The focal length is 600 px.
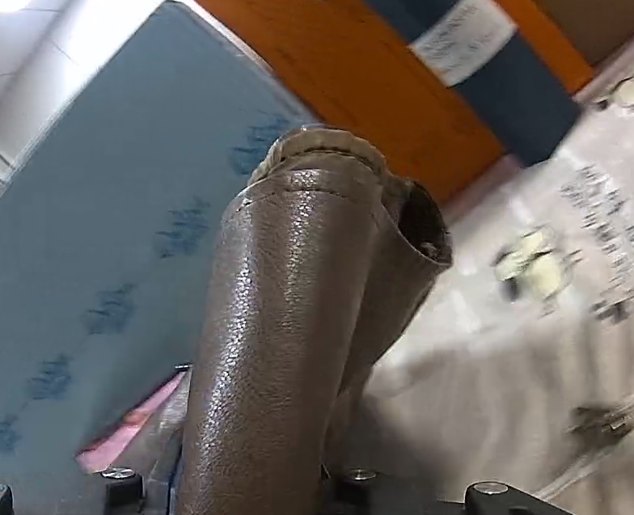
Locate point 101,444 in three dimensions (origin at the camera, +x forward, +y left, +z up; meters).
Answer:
(0.480, 0.185, -0.161)

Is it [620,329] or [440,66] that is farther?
[440,66]

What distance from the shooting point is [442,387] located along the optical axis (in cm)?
24.0

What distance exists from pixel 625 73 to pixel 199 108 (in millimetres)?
314

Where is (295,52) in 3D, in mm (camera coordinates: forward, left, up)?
(470, 14, 165)

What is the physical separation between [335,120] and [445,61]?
0.125 metres

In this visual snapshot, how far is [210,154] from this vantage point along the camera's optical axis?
0.455 metres

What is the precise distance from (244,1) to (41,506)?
452 millimetres

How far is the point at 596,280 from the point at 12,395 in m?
0.477

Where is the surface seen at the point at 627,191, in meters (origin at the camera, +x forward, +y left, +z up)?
(0.242, -0.138, 0.031)

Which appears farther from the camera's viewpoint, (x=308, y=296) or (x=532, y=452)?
(x=532, y=452)

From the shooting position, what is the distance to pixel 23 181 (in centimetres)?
44.5

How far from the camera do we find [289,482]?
9.1 centimetres

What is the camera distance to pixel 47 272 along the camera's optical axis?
46.1 cm

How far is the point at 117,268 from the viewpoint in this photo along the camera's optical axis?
1.529 feet

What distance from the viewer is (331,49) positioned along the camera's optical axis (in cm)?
46.3

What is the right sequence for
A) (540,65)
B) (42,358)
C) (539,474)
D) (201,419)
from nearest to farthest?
1. (201,419)
2. (539,474)
3. (540,65)
4. (42,358)

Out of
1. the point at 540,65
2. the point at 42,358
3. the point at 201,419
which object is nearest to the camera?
the point at 201,419

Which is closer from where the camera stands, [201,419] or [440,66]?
[201,419]

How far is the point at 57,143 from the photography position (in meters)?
0.441

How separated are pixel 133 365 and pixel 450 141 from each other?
322 mm

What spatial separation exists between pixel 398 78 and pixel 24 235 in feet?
1.074

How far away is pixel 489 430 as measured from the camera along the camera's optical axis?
20.0 centimetres
